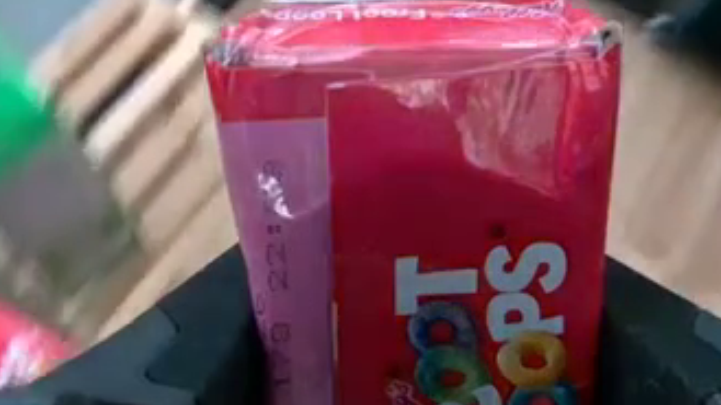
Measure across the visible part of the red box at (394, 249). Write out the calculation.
Actual span ≈ 3.4 cm
Edges: (246, 249), (601, 249)
Span in pixels = 601 - 246 = 355 px
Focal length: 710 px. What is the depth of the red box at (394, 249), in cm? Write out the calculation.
Distance from the camera = focal length × actual span / span in pixels = 710 × 3.4 / 355 = 6.8 cm
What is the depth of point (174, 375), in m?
0.059
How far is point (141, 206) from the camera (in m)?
0.338
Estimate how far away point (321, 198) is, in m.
0.066
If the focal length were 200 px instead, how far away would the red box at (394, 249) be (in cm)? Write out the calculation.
Distance from the camera = focal length × actual span / span in pixels = 200 × 3.4 / 355 = 1.9 cm
